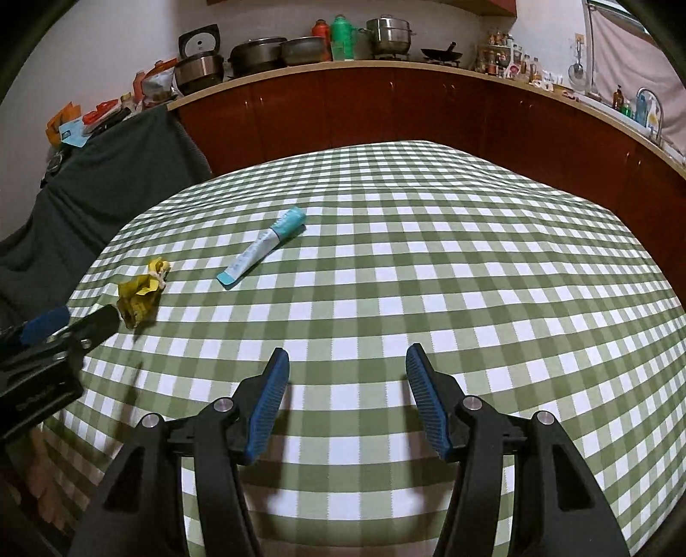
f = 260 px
**How far is the spot at pixel 170,116 away from the spot at pixel 368,504?
[a] 857 mm
[b] 534 mm
[c] 333 mm
[d] 1374 mm**
[d]

**How far is the spot at pixel 417,166 away from the spot at pixel 515,342?
[a] 636 mm
[b] 1336 mm
[c] 303 mm**
[c]

**How far is the spot at pixel 452,99 away from the spot at pixel 353,208?
[a] 1509 mm
[b] 826 mm**
[a]

**distance from camera to the spot at pixel 170,116?
[a] 790 mm
[b] 406 mm**
[a]

**Compared with the spot at pixel 353,208, is the spot at pixel 368,504 closer to the camera?
[a] No
[b] Yes**
[b]

**Pick the nearer of the spot at pixel 515,342 and the spot at pixel 417,166.
[a] the spot at pixel 515,342
[b] the spot at pixel 417,166**
[a]

